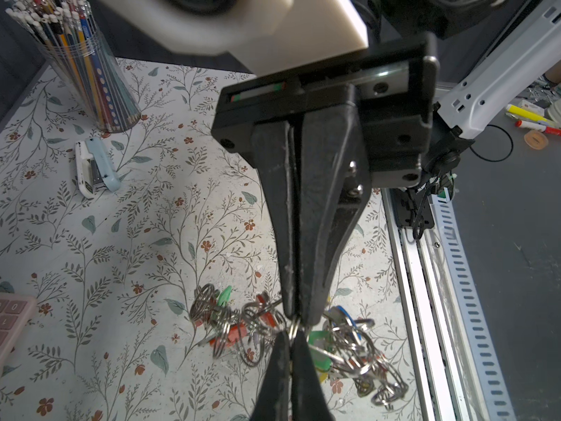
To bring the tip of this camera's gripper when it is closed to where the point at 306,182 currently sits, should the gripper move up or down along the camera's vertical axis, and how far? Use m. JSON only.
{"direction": "up", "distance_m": 0.062}

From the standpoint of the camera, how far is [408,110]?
4.03 inches

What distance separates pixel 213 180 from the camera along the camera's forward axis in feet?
1.426

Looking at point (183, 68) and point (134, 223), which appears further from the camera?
point (183, 68)

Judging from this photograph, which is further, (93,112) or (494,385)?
(93,112)

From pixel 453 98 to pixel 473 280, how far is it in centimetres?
28.4

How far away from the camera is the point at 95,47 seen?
1.174 ft

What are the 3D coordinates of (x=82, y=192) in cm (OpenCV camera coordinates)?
(-30.9, -2.7, 38.1)

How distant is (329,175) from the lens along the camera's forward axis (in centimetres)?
9.5

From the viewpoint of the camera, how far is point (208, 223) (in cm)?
39.9

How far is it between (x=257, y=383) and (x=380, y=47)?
0.355m

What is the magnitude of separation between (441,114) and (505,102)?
0.069 m

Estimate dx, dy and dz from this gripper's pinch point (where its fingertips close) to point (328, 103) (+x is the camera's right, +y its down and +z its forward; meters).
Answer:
(0.017, -0.093, 0.004)

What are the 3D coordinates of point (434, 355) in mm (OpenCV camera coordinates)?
(228, 201, 340)

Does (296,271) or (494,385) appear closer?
(296,271)

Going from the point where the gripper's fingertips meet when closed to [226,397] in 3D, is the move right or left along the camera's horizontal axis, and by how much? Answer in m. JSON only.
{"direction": "left", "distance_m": 0.070}

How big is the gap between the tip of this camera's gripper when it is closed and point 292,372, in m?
0.021

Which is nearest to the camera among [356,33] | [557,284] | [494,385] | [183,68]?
[356,33]

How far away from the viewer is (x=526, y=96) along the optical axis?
633 mm

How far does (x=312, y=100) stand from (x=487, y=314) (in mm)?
467

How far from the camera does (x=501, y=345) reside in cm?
35.3

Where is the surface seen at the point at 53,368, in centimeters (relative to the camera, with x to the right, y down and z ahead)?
(-28.0, 18.2, 30.1)

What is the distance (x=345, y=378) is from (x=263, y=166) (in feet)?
1.077

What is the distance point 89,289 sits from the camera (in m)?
0.342

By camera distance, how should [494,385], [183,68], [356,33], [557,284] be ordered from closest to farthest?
1. [356,33]
2. [494,385]
3. [557,284]
4. [183,68]

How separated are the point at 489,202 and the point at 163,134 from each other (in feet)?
2.191

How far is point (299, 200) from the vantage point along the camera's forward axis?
0.102m
